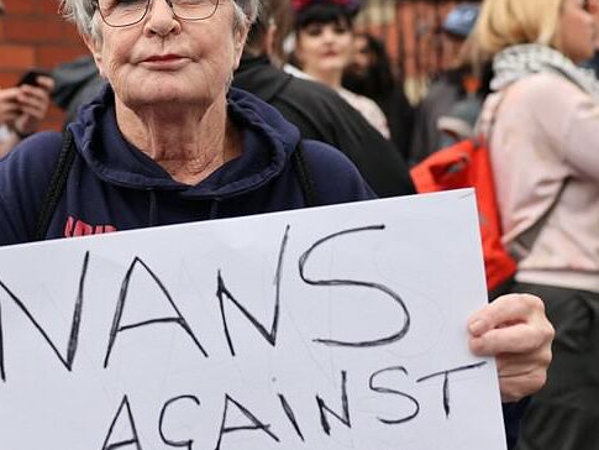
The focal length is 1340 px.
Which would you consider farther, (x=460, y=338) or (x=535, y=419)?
(x=535, y=419)

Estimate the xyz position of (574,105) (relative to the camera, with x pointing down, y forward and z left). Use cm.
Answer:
(-34, 390, -78)

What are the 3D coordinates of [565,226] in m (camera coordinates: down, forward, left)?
(0.01, 4.03, -0.77)

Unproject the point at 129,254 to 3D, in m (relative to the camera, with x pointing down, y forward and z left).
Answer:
(0.04, 1.72, 0.22)

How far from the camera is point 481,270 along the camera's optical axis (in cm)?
179

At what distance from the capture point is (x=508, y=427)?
77.4 inches

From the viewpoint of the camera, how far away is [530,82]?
3.95 metres

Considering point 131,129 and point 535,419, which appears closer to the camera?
point 131,129

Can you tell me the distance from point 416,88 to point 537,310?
26.7 feet

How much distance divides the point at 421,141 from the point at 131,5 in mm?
4654

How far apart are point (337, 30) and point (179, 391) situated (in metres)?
3.30

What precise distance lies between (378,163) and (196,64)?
150 centimetres

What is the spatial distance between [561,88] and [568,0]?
19.4 inches

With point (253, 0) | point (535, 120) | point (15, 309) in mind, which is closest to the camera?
point (15, 309)

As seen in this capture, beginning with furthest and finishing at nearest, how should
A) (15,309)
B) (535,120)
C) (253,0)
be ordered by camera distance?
(535,120), (253,0), (15,309)

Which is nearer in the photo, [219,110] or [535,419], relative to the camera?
[219,110]

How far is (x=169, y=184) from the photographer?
1885 mm

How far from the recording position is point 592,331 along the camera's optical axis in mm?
3990

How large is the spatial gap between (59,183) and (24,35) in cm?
323

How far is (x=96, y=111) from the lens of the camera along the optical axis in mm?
1967

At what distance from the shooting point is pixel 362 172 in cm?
331

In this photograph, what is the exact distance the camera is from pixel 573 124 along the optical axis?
12.8 feet

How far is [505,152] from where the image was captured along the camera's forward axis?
13.1ft
